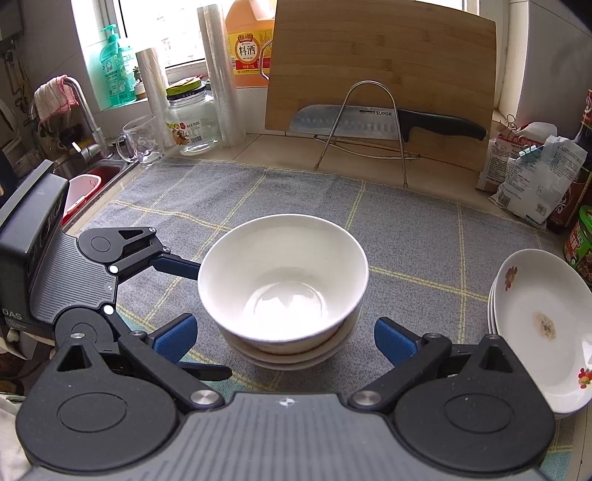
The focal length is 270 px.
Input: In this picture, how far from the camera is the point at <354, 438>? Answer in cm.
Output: 4.2
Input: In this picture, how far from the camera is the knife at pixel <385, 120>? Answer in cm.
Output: 33.7
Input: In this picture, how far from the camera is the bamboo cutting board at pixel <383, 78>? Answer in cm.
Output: 31.9
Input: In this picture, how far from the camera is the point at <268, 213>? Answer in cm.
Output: 36.1
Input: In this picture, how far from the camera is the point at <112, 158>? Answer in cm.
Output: 61.7
